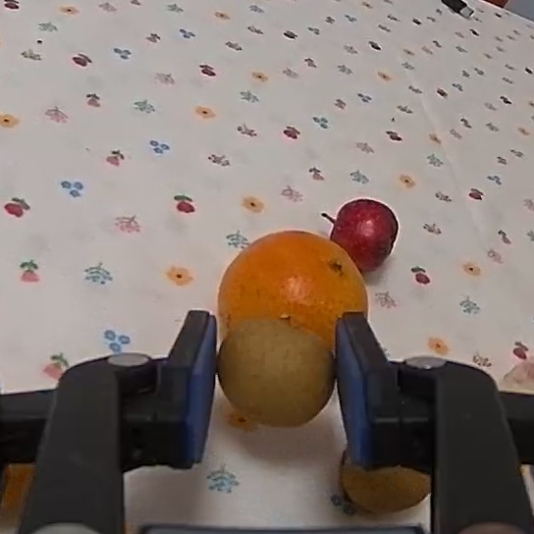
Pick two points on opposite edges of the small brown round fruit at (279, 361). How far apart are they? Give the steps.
Physical size ≈ 2.1 cm
Edge pixels: (252, 419), (296, 328)
Apparent size = √((296 − 252)² + (419 − 328)²) = 101 px
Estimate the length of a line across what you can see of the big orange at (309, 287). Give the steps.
Physical size ≈ 3.7 cm
Edge pixels: (223, 276), (366, 295)
Apparent size = √((366 − 223)² + (295 − 276)²) = 144 px
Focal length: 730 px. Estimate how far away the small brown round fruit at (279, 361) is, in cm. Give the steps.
Depth = focal length × physical size ÷ apparent size = 730 × 2.1 ÷ 101 = 15.2 cm
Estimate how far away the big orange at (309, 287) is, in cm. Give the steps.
Depth = focal length × physical size ÷ apparent size = 730 × 3.7 ÷ 144 = 18.8 cm
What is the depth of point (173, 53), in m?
0.31
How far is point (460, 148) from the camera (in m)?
0.35
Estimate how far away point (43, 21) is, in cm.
28.7
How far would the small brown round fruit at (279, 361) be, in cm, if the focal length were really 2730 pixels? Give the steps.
Depth = focal length × physical size ÷ apparent size = 2730 × 2.1 ÷ 101 = 56.8 cm
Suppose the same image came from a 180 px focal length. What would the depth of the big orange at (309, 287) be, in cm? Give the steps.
Depth = focal length × physical size ÷ apparent size = 180 × 3.7 ÷ 144 = 4.6 cm
